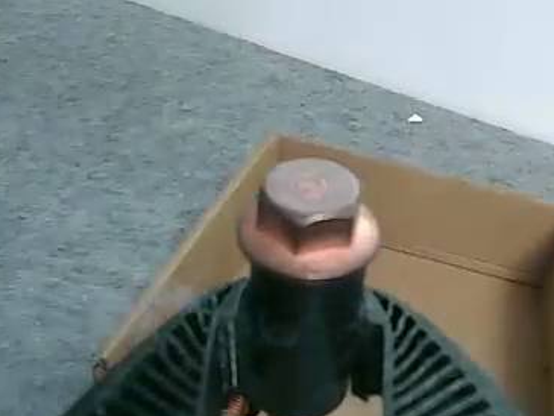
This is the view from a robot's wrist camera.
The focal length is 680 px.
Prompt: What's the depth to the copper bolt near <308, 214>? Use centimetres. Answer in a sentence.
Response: Along the camera's viewing axis, the copper bolt near <308, 214> is 10.0 cm out.

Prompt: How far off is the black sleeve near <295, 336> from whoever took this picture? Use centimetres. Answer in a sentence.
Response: In this image, the depth of the black sleeve near <295, 336> is roughly 10.8 cm.

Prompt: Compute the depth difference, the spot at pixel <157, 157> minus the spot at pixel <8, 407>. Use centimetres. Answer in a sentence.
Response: The range offset of the spot at pixel <157, 157> beyond the spot at pixel <8, 407> is 14.0 cm.

